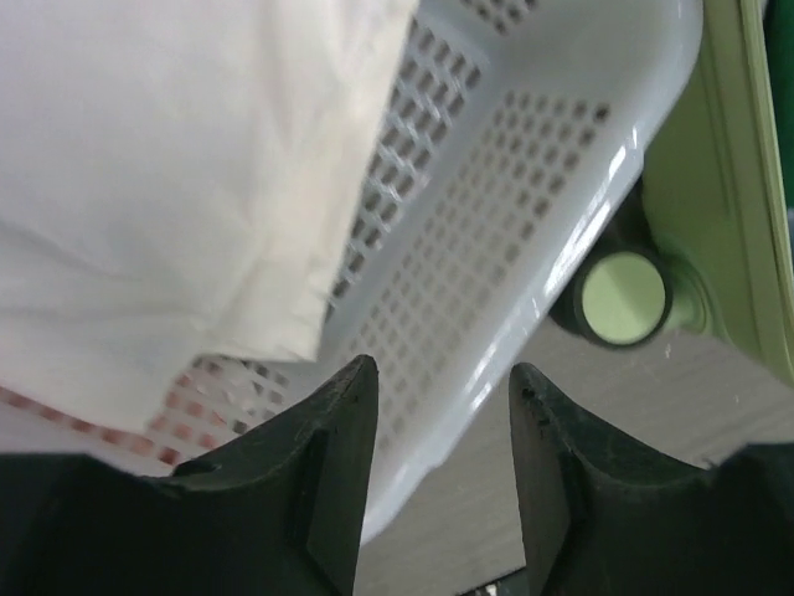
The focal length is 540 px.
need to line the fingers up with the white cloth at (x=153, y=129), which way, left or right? left
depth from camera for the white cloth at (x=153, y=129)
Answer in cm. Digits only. 21.6
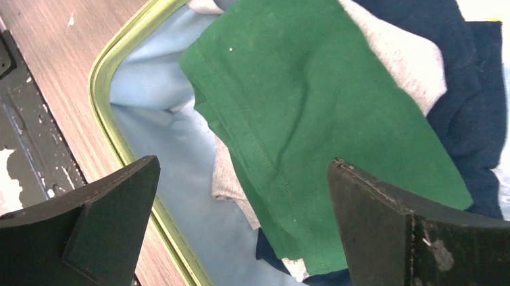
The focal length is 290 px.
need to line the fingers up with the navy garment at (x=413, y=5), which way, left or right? right
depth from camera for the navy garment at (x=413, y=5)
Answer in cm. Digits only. 26.8
